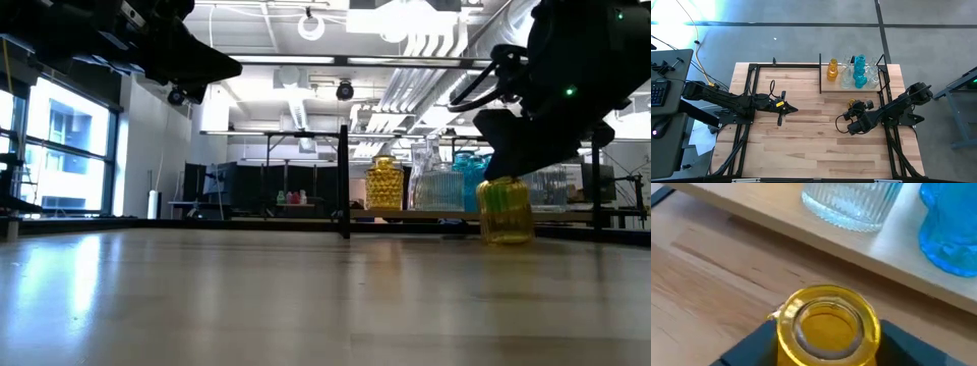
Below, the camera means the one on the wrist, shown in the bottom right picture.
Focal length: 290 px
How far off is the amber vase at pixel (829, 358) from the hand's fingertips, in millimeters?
17 mm
